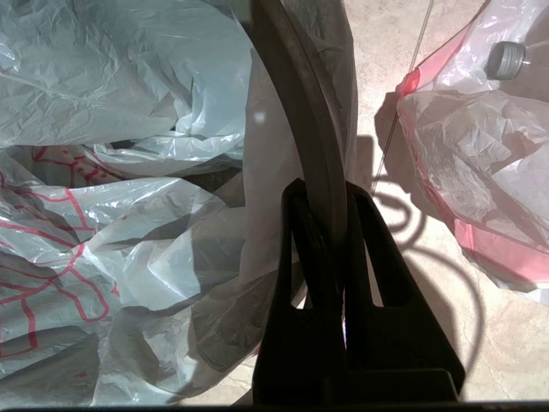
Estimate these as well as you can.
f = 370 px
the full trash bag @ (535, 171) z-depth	5.2 inches
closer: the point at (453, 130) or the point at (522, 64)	the point at (453, 130)
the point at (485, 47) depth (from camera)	11.2 inches
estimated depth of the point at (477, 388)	15.9 inches
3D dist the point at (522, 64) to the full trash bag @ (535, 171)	7.5 inches
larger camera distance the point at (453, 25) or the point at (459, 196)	the point at (453, 25)
